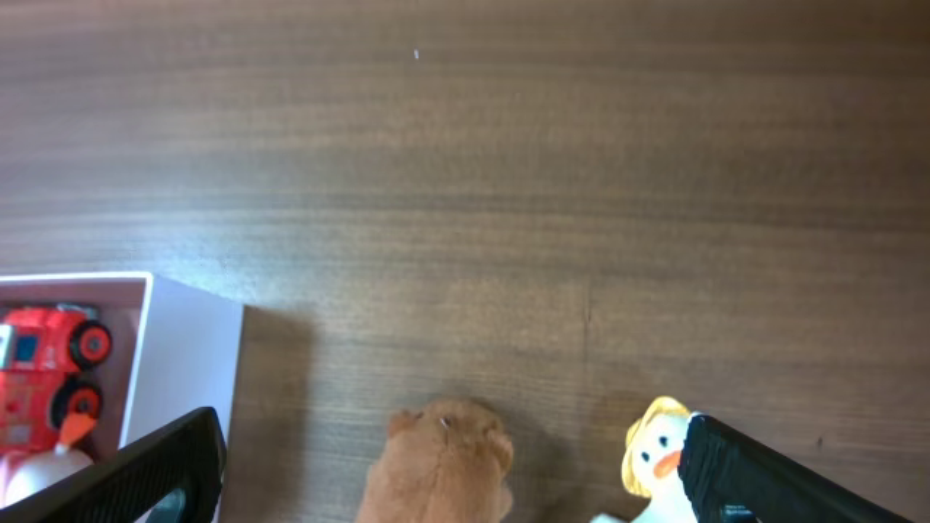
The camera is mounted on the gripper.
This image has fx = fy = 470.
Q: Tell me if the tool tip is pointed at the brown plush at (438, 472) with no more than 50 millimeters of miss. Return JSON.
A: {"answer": false}
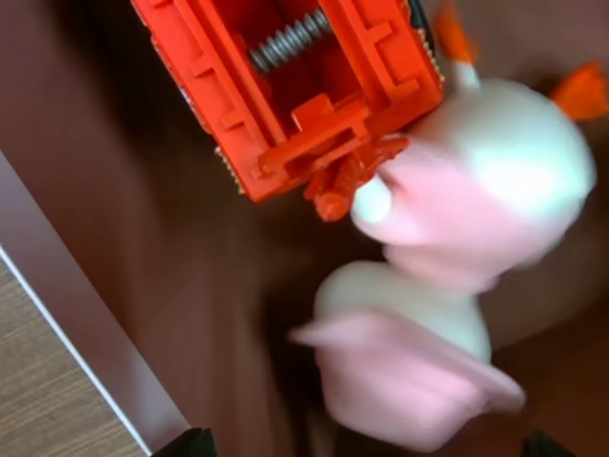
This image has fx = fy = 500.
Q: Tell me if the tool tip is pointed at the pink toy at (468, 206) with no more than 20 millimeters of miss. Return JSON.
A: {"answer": false}
